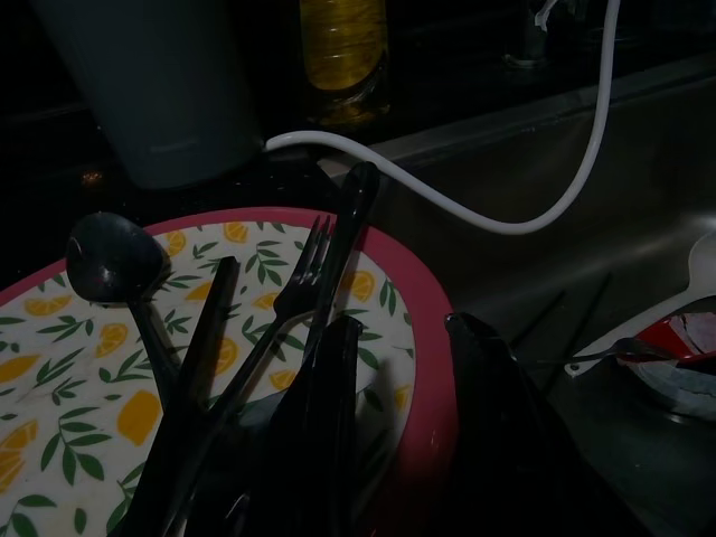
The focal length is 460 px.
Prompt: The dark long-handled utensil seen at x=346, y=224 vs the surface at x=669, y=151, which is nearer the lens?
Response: The dark long-handled utensil seen at x=346, y=224.

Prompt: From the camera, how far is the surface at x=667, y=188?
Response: 51.2 cm.

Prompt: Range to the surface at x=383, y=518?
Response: 9.1 cm.

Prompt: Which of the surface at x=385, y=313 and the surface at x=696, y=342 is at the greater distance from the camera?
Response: The surface at x=696, y=342.

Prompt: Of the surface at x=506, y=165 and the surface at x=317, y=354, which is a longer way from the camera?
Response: The surface at x=506, y=165.

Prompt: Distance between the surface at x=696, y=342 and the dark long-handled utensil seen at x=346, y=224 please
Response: 40.6 cm.

